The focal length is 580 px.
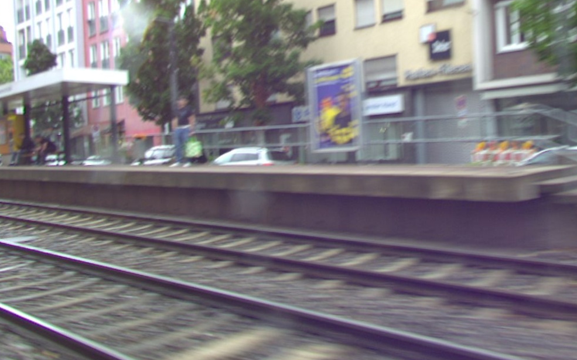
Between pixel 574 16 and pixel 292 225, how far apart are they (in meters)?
10.1

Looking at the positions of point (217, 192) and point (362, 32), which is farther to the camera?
point (362, 32)

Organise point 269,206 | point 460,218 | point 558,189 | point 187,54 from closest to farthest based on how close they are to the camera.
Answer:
point 558,189, point 460,218, point 269,206, point 187,54

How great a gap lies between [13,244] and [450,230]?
269 inches

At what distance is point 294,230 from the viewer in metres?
9.39

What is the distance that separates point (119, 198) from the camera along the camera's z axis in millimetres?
16360

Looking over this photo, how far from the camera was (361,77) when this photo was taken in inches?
468

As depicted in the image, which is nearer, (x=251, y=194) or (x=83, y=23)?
(x=251, y=194)

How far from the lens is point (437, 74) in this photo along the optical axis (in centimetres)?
2229

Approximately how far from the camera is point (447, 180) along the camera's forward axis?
8.05 metres

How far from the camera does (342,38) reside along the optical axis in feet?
84.7

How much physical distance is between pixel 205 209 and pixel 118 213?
1.89 m

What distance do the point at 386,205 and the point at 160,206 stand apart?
23.0ft

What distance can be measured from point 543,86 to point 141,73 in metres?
19.7

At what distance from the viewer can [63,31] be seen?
149ft

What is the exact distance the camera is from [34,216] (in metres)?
15.3

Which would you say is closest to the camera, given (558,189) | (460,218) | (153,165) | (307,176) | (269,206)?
(558,189)

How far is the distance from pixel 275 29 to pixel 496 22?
31.8 feet

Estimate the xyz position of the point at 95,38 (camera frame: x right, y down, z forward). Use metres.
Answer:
(-13.47, -9.77, 42.35)

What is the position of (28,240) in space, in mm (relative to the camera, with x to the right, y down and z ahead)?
(-4365, 982, 10525)

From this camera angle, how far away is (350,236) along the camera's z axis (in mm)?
9988

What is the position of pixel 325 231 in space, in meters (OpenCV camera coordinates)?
(0.67, 0.88, 10.30)

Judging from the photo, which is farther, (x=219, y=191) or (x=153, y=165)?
(x=153, y=165)
